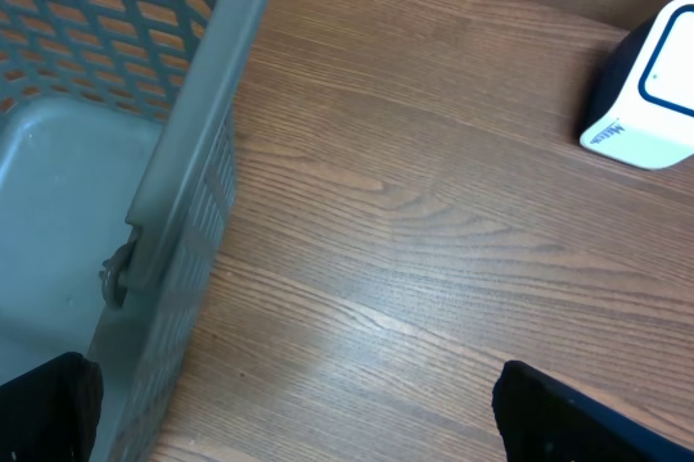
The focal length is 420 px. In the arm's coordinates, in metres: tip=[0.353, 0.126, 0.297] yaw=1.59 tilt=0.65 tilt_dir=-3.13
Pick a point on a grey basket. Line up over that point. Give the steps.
Grey basket: at (32, 108)
Spot straight below the gripper: (288, 332)
Offset right in the image ~ -0.248 m
Offset up in the image ~ 0.207 m
Image right, in the arm's axes = (cos(yaw), sin(yaw)) = (cos(1.59), sin(1.59)) = (-0.019, 1.000)
Image up, in the arm's axes = (-sin(yaw), cos(yaw)) = (-1.000, -0.019)
Move = offset right * image right + offset up * image up = -0.248 * (-0.019, 1.000) + 0.207 * (-1.000, -0.019) = (-0.202, -0.252) m
Goal = tip + move = (0.353, 0.126) + (-0.202, -0.252) = (0.151, -0.126) m
Distance to move = sqrt((-0.202)**2 + (-0.252)**2) = 0.323 m
Lined up before moving (within 0.02 m)? 0.323 >= 0.02, so no
